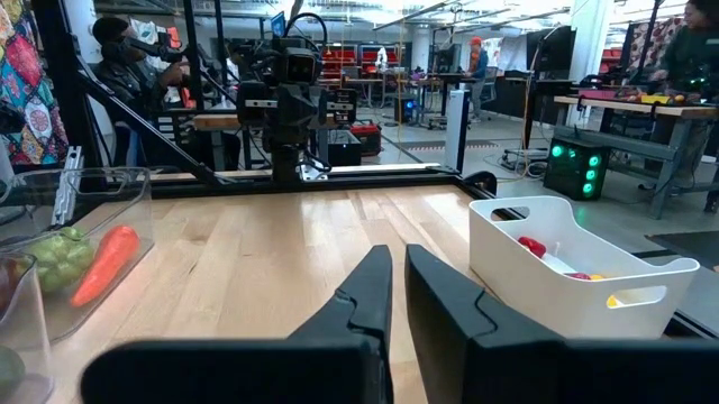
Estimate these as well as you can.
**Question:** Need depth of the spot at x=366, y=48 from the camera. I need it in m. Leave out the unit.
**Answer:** 4.75

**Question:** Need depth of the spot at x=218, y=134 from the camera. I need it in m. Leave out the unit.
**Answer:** 2.06

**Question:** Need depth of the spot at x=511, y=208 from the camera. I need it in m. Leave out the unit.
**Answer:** 0.51

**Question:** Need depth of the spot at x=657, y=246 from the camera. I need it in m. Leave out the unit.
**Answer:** 2.43

